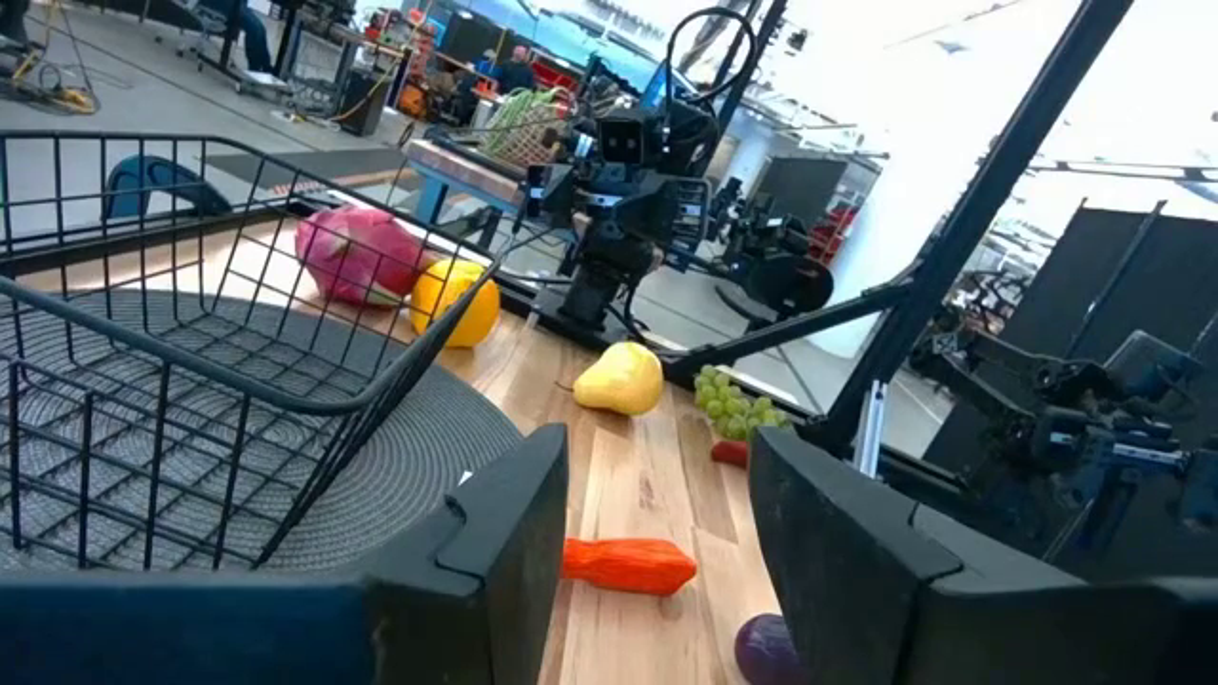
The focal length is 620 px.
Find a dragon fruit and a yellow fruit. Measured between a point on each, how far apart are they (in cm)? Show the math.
Dragon fruit: pixel (362, 255), depth ≈ 55.2 cm
Yellow fruit: pixel (619, 387), depth ≈ 59.5 cm
Gap across the image ≈ 26.0 cm
Depth gap = 59.5 − 55.2 = 4.3 cm
Distance = √(gap across the image² + depth gap²) = √(26.0² + 4.3²) = 26.4 cm
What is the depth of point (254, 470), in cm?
33.6
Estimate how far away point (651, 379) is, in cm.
60.3
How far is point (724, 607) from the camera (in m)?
0.415
